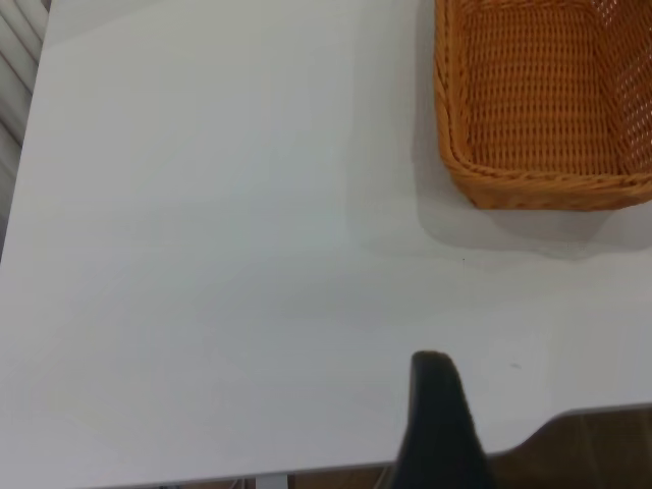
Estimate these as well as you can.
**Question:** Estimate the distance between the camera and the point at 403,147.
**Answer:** 574 mm

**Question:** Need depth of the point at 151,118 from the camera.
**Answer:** 607 mm

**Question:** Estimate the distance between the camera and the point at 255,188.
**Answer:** 564 mm

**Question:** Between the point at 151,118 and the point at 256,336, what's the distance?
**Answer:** 251 mm

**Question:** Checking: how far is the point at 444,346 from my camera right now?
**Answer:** 488 mm

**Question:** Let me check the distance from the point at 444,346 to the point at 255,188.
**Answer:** 219 mm

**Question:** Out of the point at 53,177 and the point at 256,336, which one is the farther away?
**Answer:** The point at 53,177

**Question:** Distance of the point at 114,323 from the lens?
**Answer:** 515 mm

